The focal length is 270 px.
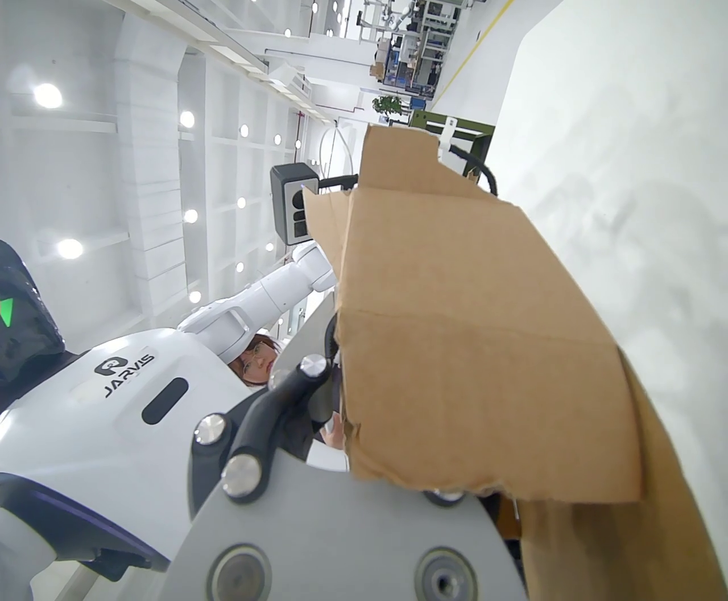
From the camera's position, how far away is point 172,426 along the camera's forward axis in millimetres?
312

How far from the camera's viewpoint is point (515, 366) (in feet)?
0.24

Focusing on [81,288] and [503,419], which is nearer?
[503,419]

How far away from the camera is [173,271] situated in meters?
4.56

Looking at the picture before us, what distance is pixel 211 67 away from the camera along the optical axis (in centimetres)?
445.3

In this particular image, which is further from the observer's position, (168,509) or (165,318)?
(165,318)

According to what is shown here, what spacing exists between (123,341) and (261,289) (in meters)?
0.24

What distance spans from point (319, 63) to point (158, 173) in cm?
380.6

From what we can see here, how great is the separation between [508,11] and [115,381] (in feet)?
11.04

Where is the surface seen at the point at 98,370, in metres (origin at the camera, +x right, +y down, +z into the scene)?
(-0.312, 0.098, 0.308)

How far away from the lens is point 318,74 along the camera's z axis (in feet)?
17.41

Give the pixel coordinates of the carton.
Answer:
(455, 341)

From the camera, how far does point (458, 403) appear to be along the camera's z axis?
6.6 centimetres

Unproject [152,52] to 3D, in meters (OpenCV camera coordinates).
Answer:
(-2.796, -3.251, 3.363)

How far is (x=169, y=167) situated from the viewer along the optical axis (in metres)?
4.10

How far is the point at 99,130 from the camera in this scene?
3.25 m

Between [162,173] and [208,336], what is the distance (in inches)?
188.30
